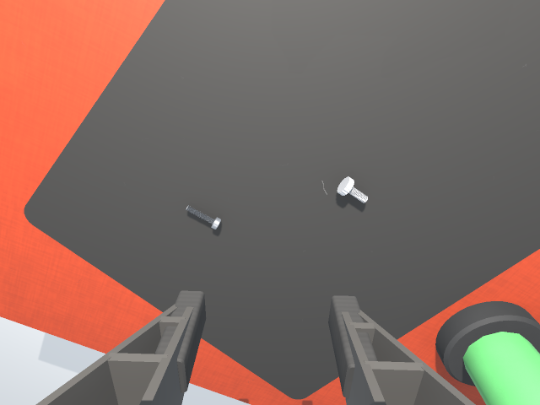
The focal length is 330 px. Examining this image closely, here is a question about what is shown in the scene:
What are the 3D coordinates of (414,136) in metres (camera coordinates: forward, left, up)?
(0.235, -0.104, 0.048)

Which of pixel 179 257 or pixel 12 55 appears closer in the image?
pixel 12 55

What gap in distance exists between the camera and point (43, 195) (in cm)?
26.5

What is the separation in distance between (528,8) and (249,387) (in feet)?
1.302

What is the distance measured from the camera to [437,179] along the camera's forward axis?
24.8 cm

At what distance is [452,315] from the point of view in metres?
0.302

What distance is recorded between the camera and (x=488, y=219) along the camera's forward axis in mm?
260

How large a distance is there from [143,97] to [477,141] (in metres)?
0.241

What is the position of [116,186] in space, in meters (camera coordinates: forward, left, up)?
(0.259, 0.121, 0.013)

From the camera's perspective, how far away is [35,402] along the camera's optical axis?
1620 mm

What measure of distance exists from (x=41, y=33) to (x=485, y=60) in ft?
0.956

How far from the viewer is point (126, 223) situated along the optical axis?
0.896ft

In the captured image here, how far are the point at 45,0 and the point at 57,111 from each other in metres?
0.070

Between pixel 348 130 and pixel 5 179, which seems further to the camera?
pixel 5 179

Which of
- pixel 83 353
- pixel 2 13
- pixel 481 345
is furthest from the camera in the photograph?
pixel 83 353

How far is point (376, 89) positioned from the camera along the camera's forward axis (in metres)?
0.223

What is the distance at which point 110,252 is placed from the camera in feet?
0.939

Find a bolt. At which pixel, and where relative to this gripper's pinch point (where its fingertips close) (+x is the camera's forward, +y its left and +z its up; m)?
(348, 188), offset (0.132, -0.058, 0.044)
